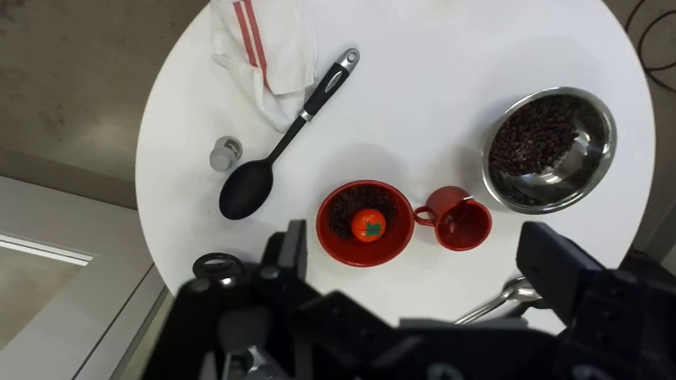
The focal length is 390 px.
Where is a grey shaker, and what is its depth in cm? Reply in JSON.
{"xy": [225, 153], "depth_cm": 59.6}
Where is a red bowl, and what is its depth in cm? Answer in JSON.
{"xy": [364, 255], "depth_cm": 67.8}
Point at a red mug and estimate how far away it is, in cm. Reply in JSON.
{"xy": [449, 201], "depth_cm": 65.0}
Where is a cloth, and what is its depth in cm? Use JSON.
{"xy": [285, 57], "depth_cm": 57.9}
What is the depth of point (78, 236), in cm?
131.6
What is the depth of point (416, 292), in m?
0.768
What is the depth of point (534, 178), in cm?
66.3
